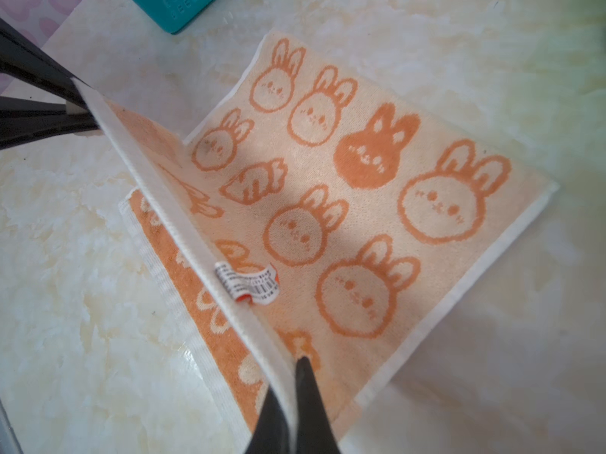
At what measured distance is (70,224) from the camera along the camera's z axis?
26.2 cm

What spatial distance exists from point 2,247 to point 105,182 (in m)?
0.147

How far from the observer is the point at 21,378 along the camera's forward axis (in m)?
0.215

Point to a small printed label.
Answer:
(248, 285)

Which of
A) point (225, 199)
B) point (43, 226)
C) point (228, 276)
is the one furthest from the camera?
point (43, 226)

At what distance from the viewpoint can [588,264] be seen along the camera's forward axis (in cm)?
14.8

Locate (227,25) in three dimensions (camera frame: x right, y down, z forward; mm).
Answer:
(-93, -229, 305)

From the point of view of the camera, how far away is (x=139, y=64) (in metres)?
0.326

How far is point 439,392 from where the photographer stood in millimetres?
145

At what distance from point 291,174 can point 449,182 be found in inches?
4.41

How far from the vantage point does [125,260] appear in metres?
0.229

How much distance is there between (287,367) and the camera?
85 mm

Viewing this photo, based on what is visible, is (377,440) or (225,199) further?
(225,199)

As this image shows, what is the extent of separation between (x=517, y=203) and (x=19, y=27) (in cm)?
79.3

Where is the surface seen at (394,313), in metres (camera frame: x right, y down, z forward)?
(0.056, 0.049, 0.159)

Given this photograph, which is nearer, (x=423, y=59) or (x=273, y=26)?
(x=423, y=59)

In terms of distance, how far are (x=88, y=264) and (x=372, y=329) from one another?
26.5cm

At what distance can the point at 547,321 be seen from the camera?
0.144 meters
